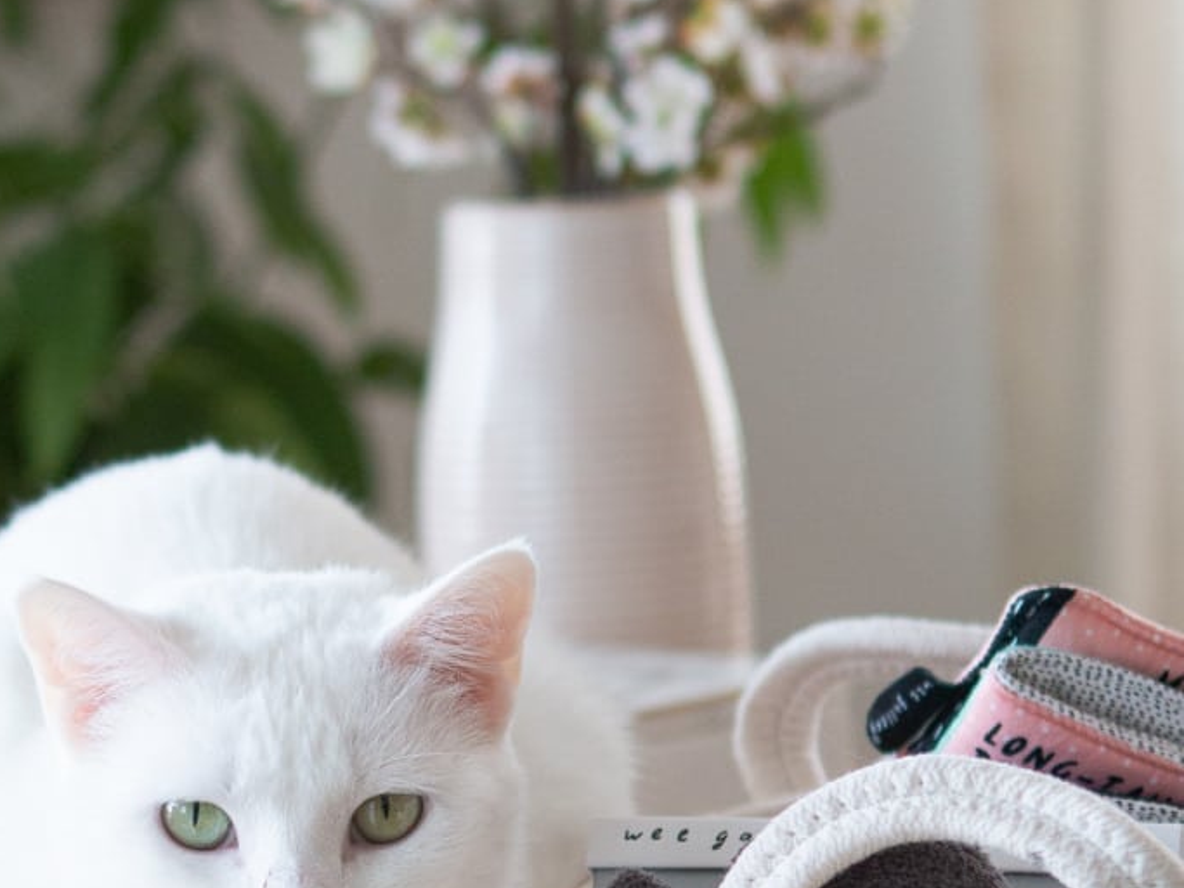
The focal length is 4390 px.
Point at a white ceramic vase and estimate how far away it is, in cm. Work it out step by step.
Pixel: (588, 418)
Opposite edges: (526, 205), (657, 647)
Size in pixels = sqrt((657 - 526)^2 + (647 - 205)^2) = 461 px
Actual size ≈ 18.7 cm
Depth = focal length * actual size / size in pixels = 4390 * 18.7 / 461 = 178.1 cm
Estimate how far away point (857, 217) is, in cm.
275.4
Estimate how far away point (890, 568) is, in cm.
279.4
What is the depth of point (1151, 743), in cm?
115.8
